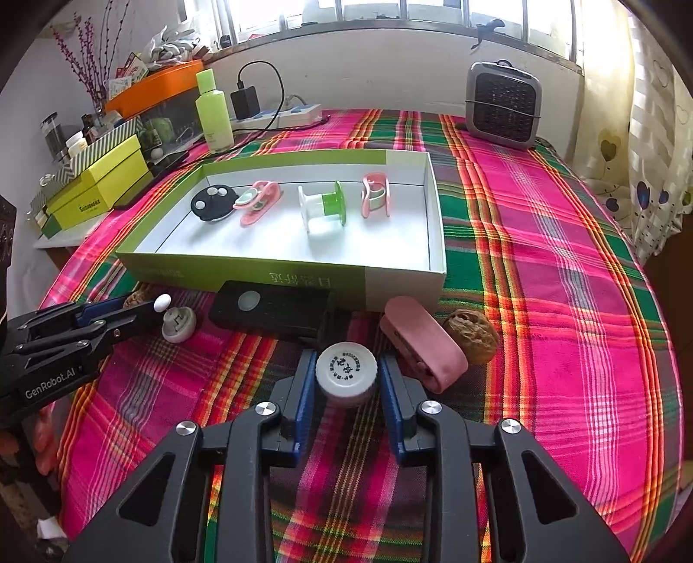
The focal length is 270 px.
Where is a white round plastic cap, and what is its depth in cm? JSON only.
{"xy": [347, 373], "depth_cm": 10.9}
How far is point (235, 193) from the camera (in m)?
0.228
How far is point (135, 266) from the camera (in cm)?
16.3
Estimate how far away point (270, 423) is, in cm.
7.4
